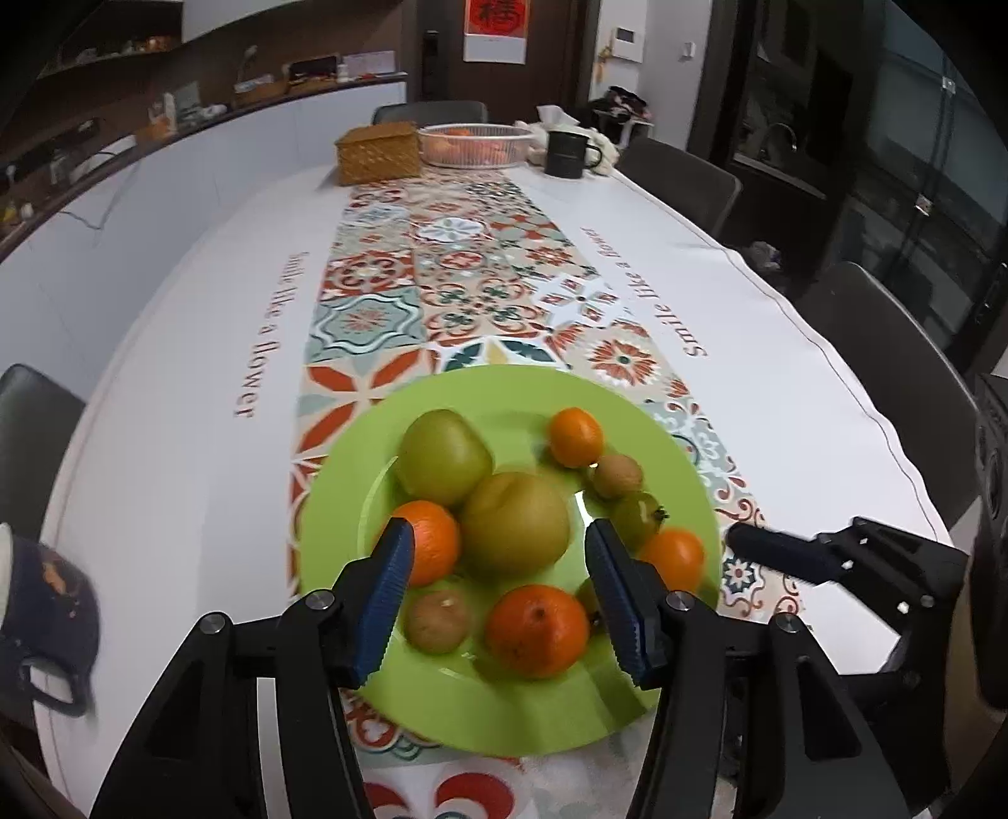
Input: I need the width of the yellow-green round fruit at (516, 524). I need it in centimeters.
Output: Looks like 4.8cm.
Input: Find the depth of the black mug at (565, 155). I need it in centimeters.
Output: It's 61.5cm away.
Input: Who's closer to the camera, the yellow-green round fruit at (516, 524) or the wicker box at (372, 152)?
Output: The yellow-green round fruit is nearer.
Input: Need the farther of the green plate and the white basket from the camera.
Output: That's the white basket.
